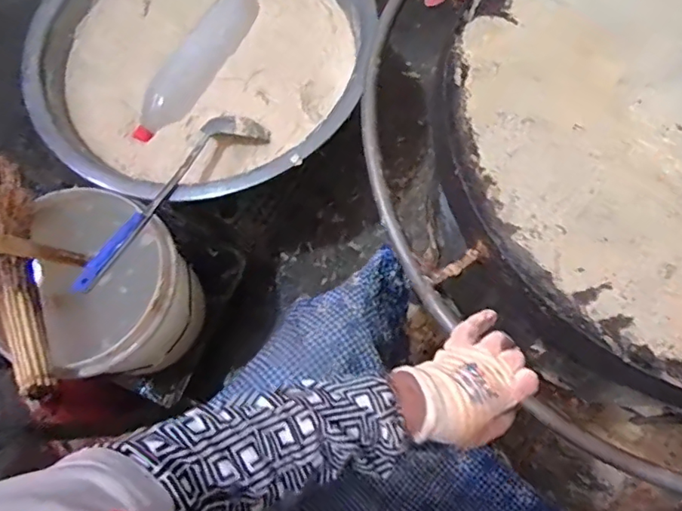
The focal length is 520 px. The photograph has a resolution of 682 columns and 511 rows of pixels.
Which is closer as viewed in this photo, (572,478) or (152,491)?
(152,491)

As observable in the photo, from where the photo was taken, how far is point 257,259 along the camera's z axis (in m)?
1.102

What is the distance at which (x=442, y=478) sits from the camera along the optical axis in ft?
1.997

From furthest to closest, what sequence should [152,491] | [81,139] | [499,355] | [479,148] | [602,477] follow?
1. [602,477]
2. [81,139]
3. [479,148]
4. [499,355]
5. [152,491]

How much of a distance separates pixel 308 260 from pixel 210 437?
767mm

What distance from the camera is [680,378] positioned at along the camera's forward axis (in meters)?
0.466

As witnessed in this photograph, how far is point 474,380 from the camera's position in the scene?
18.44 inches

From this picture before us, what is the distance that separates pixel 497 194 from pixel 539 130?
0.296ft

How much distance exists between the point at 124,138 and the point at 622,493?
1049 mm

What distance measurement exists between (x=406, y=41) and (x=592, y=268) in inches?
37.21

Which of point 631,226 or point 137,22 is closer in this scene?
point 631,226

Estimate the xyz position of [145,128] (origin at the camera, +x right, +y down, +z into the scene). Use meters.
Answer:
(-0.317, -0.206, 0.851)

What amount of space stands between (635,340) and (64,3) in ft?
3.272

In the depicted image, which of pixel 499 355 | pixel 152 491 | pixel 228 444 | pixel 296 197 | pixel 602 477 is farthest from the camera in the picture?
pixel 296 197

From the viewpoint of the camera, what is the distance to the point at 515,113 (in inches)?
21.87

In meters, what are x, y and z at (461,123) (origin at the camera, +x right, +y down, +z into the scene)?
(0.130, -0.143, 0.556)

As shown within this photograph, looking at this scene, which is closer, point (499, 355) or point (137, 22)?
point (499, 355)

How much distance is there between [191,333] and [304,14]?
1.870 feet

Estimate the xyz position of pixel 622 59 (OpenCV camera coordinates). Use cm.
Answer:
(31.4, -21.9, 56.9)

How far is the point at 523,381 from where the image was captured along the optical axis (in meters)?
0.483

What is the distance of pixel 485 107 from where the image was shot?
0.560 m

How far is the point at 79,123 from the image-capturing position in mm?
825

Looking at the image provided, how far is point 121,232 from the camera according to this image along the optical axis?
26.82 inches
